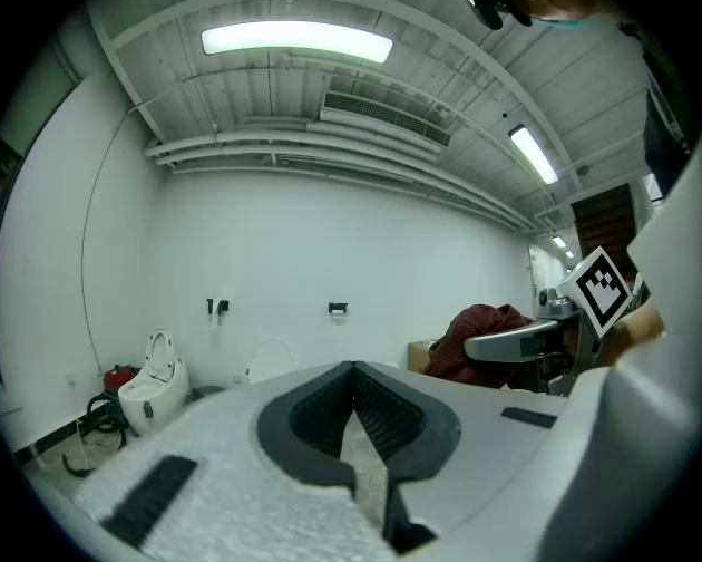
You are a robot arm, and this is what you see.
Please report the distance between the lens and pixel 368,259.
178.8 centimeters
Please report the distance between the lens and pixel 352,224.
178.6 centimeters
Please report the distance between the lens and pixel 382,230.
187.4 centimeters
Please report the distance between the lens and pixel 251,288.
145.7 centimeters
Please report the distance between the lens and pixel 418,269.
193.7 centimeters
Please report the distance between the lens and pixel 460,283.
210.0 centimeters
